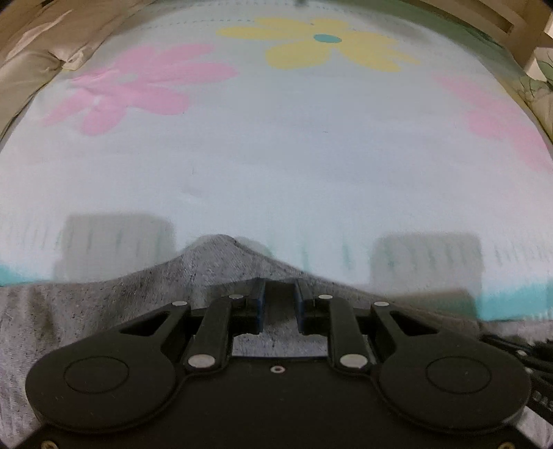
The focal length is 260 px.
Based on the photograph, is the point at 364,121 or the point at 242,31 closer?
the point at 364,121

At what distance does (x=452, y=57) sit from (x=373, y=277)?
2.029 feet

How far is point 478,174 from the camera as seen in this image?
0.702 ft

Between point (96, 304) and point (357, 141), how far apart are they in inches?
9.89

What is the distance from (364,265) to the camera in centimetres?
16.8

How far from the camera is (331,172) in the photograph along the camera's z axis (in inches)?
8.10

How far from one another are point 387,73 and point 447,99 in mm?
100

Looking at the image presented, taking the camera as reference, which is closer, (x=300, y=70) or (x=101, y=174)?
(x=101, y=174)

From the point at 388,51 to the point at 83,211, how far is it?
1.622 ft

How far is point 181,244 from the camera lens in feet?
0.558

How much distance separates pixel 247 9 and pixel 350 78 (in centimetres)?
35.2

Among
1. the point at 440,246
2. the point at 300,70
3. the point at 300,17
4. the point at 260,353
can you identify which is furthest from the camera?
the point at 300,17

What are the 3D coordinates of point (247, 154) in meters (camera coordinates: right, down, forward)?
(-0.024, -0.066, 0.211)

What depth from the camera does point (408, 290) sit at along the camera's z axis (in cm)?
15.9

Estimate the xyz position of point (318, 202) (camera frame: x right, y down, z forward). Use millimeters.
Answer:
(31, -22, 191)

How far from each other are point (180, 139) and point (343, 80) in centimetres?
20.7

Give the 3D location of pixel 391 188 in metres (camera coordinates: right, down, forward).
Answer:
(0.094, -0.037, 0.199)

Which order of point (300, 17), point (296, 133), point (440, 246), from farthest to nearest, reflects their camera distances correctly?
point (300, 17) → point (296, 133) → point (440, 246)

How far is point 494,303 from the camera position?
0.151 m

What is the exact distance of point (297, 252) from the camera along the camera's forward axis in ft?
0.563

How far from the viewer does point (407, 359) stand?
2.28 inches

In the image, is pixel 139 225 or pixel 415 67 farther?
pixel 415 67

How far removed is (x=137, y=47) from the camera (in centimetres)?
32.1
